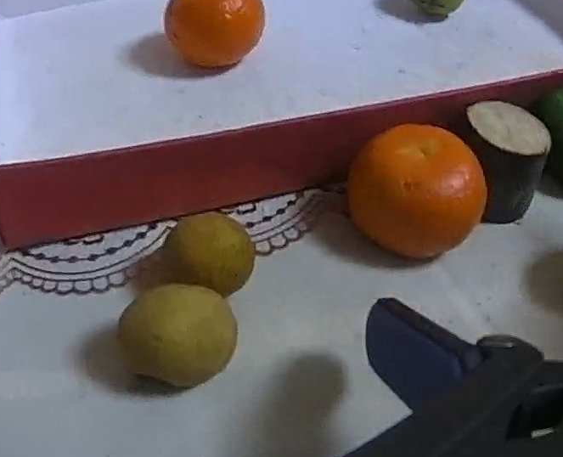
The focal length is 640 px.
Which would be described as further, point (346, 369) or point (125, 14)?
point (125, 14)

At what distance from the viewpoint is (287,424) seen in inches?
6.30

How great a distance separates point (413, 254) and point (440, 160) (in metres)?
0.030

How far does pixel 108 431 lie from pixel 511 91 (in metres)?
0.183

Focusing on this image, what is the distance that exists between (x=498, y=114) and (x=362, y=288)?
0.082m

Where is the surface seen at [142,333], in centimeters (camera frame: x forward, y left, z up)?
(15.4, 3.4, -2.6)

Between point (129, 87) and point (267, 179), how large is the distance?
0.092 meters

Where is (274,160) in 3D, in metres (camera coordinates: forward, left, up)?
(0.208, 0.002, 0.022)

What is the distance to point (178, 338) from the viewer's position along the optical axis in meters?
0.154

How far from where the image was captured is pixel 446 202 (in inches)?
7.54

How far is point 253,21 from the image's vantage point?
26.2 centimetres

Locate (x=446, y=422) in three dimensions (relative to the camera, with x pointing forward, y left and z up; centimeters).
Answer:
(8.1, -2.3, -2.6)

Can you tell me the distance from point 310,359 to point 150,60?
0.563ft

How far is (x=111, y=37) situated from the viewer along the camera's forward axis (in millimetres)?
298

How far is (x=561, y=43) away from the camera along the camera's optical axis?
327 millimetres

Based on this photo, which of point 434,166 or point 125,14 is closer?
point 434,166

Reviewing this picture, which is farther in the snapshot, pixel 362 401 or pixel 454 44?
pixel 454 44

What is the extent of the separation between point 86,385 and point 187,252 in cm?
4.7

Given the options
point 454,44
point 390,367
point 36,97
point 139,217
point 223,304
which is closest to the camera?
point 390,367

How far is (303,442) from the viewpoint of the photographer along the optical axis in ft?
0.512

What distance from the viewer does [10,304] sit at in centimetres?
17.8

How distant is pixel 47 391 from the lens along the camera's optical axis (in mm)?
159

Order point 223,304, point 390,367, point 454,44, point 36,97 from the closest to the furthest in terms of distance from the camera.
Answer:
point 390,367 → point 223,304 → point 36,97 → point 454,44
